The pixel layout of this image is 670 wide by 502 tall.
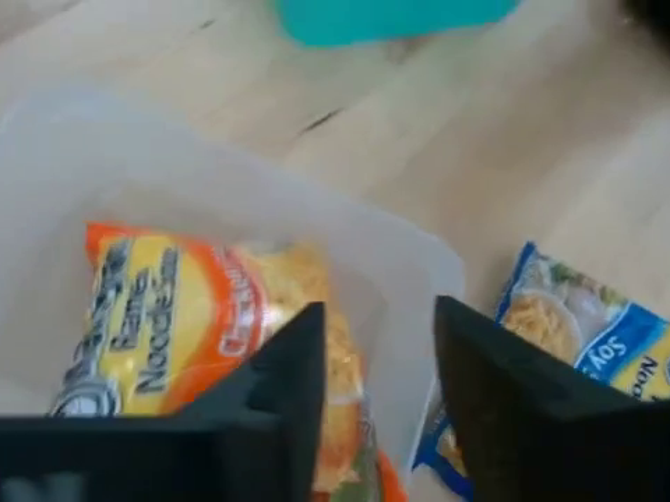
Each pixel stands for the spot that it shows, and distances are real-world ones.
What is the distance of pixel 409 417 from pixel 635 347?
0.122m

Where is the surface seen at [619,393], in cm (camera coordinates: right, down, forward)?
(4.1, 2.0, 6.5)

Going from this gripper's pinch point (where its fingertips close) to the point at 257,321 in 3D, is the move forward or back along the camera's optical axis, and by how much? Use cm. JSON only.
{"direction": "forward", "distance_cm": 5.4}

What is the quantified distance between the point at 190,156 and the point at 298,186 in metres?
0.061

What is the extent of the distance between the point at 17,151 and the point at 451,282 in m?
0.244

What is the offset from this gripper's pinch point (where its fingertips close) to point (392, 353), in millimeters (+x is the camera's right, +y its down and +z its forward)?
(23, 37, 139)

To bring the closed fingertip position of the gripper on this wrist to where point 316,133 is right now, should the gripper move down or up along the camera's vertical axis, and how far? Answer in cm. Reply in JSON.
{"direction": "up", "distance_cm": 9.0}

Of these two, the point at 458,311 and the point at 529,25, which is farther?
the point at 529,25

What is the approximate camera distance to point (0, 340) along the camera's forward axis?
20.1 cm

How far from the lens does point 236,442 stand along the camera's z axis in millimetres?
49

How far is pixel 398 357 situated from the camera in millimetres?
249

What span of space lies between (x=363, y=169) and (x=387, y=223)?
0.036m

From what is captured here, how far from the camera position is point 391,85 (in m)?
0.298

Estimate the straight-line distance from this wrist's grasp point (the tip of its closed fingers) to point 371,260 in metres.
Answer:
0.152

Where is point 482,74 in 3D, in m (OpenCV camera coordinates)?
(0.104, -0.125, 0.321)

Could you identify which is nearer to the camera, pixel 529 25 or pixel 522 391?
pixel 522 391

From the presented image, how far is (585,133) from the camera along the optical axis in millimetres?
333

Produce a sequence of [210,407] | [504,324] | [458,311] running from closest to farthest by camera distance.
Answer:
[210,407] < [458,311] < [504,324]

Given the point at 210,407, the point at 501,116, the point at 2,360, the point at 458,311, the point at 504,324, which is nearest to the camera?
the point at 210,407

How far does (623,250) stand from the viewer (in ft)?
1.028

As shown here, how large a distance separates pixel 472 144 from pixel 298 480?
0.269 meters

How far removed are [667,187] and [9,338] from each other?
16.95 inches

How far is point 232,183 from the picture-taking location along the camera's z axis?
250 millimetres

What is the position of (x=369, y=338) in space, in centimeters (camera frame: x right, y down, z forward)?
(1.9, 4.8, 24.7)

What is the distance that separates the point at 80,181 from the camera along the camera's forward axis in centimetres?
22.8

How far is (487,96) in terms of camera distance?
317 mm
